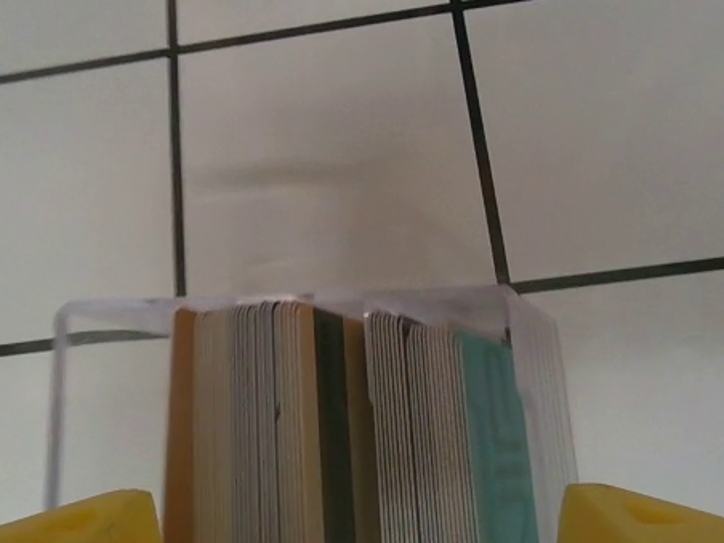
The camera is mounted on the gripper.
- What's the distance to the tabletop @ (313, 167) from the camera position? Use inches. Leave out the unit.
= 8.1
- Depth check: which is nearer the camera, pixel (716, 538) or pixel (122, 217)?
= pixel (716, 538)
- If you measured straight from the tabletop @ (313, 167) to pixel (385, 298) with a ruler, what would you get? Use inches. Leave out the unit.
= 2.0
